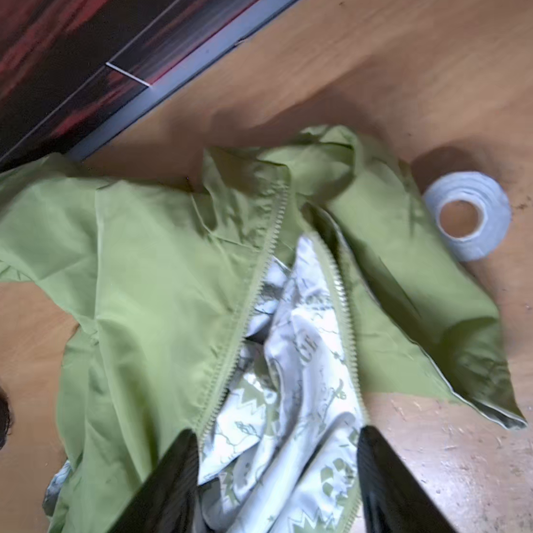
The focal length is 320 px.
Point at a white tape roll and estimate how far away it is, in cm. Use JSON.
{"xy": [467, 186], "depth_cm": 20.7}
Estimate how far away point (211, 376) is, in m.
0.237
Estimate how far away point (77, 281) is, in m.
0.297
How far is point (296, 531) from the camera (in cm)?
24.2
